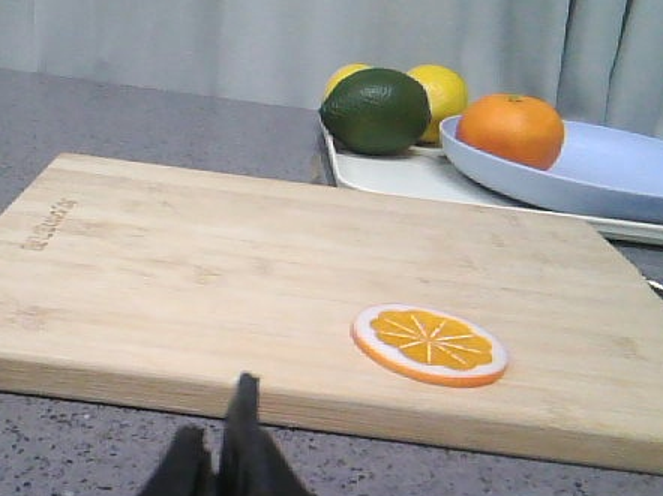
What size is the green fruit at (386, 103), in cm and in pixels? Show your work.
Real size ≈ 7.2 cm
Edges: (345, 145), (412, 78)
Size in the image = √((412 − 345)² + (145 − 78)²) = 95 px
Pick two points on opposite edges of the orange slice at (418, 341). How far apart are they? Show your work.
Real size ≈ 5.8 cm
Edges: (354, 320), (505, 371)
Size in the image = √((505 − 354)² + (371 − 320)²) = 159 px
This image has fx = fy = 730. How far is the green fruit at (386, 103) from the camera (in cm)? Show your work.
Distance = focal length × real size ÷ size in the image = 730 × 7.2 ÷ 95 = 55.3 cm
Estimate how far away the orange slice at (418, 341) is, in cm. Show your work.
Distance = focal length × real size ÷ size in the image = 730 × 5.8 ÷ 159 = 26.6 cm
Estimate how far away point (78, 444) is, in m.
0.24
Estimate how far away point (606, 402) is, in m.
0.27
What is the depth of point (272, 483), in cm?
9.7
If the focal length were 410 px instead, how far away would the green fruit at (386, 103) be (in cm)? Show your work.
Distance = focal length × real size ÷ size in the image = 410 × 7.2 ÷ 95 = 31.1 cm
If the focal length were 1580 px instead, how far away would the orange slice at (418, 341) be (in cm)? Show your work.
Distance = focal length × real size ÷ size in the image = 1580 × 5.8 ÷ 159 = 57.6 cm
